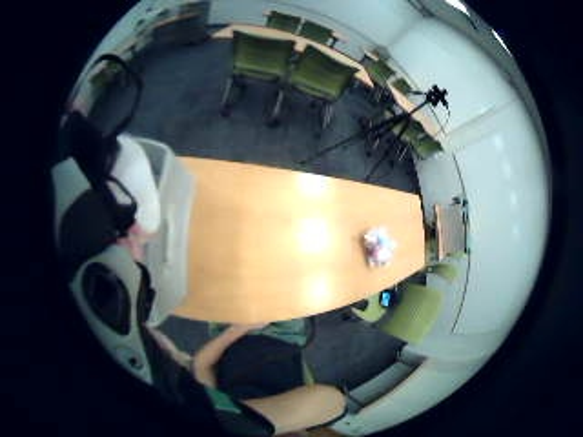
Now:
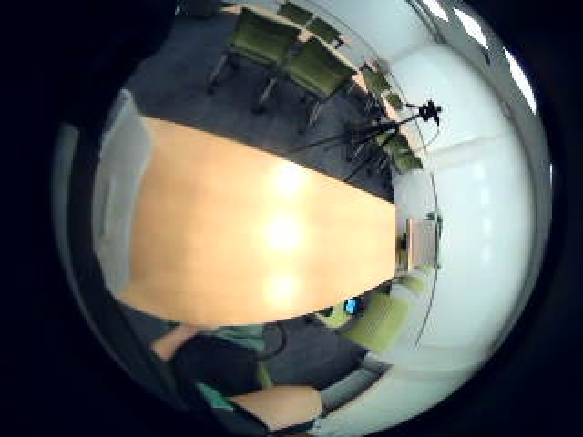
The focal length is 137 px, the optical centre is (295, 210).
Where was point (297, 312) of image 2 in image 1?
[334, 305]
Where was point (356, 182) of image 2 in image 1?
[378, 180]
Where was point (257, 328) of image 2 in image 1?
[299, 325]
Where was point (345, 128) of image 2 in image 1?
[359, 123]
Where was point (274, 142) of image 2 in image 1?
[293, 151]
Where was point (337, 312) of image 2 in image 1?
[373, 306]
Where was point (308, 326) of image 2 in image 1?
[347, 322]
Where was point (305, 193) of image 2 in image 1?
[330, 201]
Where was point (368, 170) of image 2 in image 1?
[390, 161]
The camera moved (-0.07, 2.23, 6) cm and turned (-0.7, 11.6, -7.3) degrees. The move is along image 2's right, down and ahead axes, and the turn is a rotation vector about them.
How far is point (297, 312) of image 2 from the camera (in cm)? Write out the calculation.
Same point in image 1: (334, 305)
Lens distortion: too large to triangulate
Estimated depth ~ 35.2 cm
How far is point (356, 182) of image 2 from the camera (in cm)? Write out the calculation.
Same point in image 1: (378, 180)
Lens distortion: too large to triangulate
Estimated depth ~ 169.5 cm
